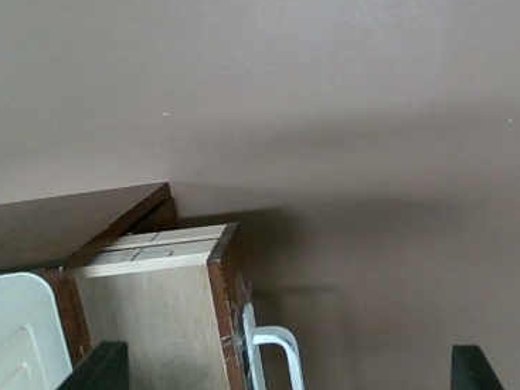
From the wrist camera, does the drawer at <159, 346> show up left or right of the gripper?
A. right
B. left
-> B
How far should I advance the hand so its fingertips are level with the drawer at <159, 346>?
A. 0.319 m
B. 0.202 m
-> B
